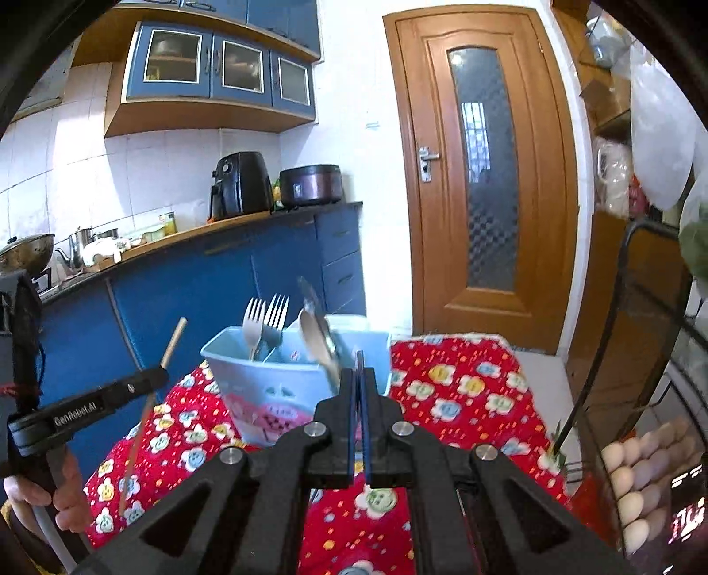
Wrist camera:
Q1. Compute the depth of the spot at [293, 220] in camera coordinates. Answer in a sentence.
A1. The estimated depth of the spot at [293, 220] from the camera is 98.6 centimetres.

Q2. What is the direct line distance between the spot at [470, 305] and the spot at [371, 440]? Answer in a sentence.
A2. The vector from the spot at [470, 305] to the spot at [371, 440] has a length of 141.9 centimetres.

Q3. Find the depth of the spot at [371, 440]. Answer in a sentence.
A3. The estimated depth of the spot at [371, 440] from the camera is 7.4 centimetres.

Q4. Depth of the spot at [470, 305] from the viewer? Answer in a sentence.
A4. The z-distance from the camera to the spot at [470, 305] is 135.5 centimetres.

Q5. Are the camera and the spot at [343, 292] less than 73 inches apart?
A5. Yes

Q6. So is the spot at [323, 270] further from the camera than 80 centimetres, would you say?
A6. Yes

